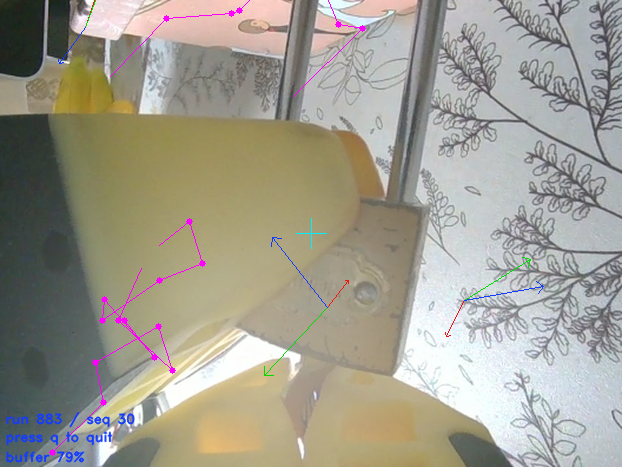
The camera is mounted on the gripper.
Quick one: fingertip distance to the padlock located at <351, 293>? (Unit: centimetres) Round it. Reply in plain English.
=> About 4 centimetres straight-line.
